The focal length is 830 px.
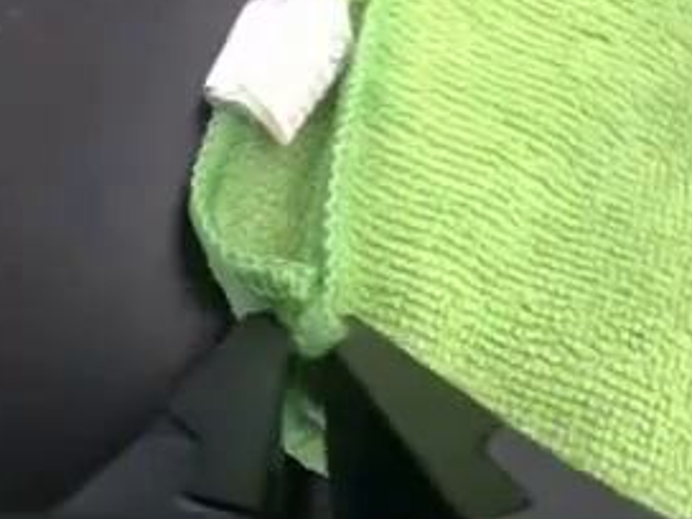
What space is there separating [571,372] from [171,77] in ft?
0.25

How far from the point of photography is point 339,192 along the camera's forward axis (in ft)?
0.41

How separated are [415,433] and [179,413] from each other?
0.069 feet

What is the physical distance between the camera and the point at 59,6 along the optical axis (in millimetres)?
120

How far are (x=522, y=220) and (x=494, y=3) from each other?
0.04 metres

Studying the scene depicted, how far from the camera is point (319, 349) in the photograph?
0.375ft

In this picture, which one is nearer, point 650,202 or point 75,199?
point 75,199

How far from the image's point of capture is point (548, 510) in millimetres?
63

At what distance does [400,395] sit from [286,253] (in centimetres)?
4.5

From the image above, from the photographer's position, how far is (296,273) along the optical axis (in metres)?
0.12

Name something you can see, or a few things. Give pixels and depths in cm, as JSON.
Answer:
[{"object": "label", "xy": [278, 49], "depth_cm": 12.4}]

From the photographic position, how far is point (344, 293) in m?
0.12

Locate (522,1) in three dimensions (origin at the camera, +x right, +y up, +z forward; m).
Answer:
(0.030, 0.044, 0.144)

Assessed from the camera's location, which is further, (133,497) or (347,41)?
(347,41)

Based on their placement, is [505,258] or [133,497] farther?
[505,258]

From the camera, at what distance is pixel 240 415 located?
0.07 m

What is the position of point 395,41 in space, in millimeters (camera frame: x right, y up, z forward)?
(8, 35, 133)

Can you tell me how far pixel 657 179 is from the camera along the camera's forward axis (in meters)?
0.15
